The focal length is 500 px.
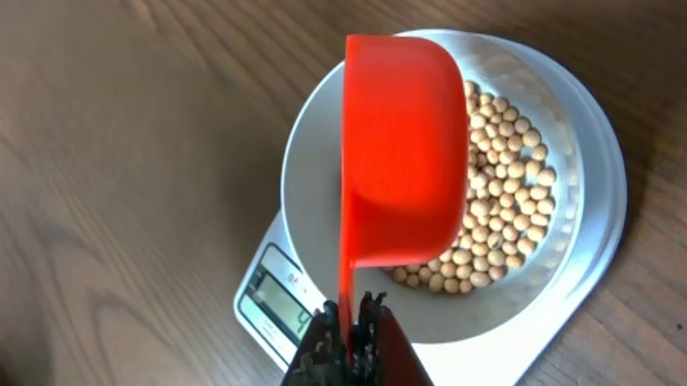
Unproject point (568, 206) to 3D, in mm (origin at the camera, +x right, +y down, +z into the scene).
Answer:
(81, 5, 181)

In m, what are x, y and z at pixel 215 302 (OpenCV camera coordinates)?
(-0.088, 0.075, 0.346)

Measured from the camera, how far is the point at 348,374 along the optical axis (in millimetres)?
74

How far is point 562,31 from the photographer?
0.790 feet

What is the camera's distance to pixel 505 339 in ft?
0.749

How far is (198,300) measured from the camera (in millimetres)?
353

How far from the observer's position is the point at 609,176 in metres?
0.197

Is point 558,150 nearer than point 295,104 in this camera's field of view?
Yes

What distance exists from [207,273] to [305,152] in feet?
0.553

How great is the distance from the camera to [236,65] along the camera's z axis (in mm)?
344

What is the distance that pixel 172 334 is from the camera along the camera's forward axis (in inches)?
14.36

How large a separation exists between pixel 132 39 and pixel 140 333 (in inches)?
9.24

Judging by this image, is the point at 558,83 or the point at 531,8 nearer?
the point at 558,83

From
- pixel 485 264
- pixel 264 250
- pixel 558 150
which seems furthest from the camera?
pixel 264 250

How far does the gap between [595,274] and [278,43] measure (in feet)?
0.759

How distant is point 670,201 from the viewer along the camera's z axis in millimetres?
217

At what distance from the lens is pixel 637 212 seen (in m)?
0.224

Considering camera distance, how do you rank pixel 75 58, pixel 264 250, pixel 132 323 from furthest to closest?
pixel 75 58
pixel 132 323
pixel 264 250

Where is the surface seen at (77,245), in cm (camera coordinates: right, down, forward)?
(-22.8, 4.5, 42.5)

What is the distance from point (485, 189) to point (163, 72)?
10.92 inches

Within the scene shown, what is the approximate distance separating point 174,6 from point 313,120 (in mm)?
229

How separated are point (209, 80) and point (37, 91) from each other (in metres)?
0.224

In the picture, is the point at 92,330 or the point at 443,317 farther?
the point at 92,330
